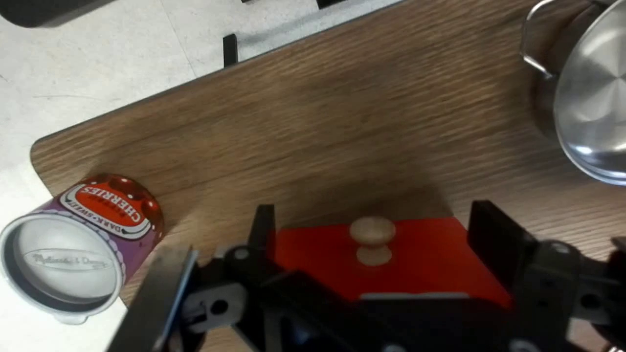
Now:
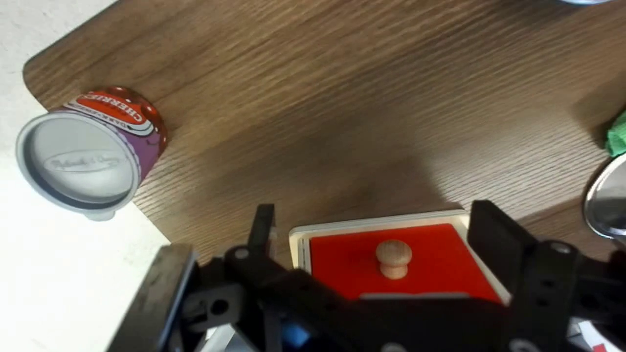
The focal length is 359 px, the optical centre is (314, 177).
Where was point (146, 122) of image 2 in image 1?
[144, 221]
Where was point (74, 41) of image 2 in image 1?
[90, 129]
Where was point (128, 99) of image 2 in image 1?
[130, 195]
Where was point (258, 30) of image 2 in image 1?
[277, 146]
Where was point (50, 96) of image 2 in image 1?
[52, 174]
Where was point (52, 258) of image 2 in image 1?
hidden
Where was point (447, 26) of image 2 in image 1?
[469, 172]
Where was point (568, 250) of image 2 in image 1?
on the gripper
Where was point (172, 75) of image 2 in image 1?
[182, 174]
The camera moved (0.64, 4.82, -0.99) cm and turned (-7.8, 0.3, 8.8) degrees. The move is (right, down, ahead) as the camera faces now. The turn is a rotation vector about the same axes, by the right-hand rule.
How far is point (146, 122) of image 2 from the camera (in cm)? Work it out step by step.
Same point in image 1: (144, 221)
Lens distortion: small
Without the rotation = (144, 221) rotated by (7.8, -0.3, -8.8) degrees = (149, 197)
Shift in y = 197 - 122 = 75 px
Pixels from centre = 197 - 177 = 20 px
Depth = (focal length · move down - pixels from centre · move ahead) / shift = (359 · 4.82 - 20 · (-0.99)) / 75 = (1730.38 - (-19.8)) / 75 = 1750.18 / 75 = 23.3 cm
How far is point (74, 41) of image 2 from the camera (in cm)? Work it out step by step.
Same point in image 1: (90, 129)
Lens distortion: small
Without the rotation = (90, 129) rotated by (7.8, -0.3, -8.8) degrees = (74, 114)
Shift in y = 114 - 41 = 73 px
Pixels from centre = 114 - 177 = -63 px
Depth = (focal length · move down - pixels from centre · move ahead) / shift = (359 · 4.82 - (-63) · (-0.99)) / 73 = (1730.38 - 62.37) / 73 = 1668.01 / 73 = 22.8 cm
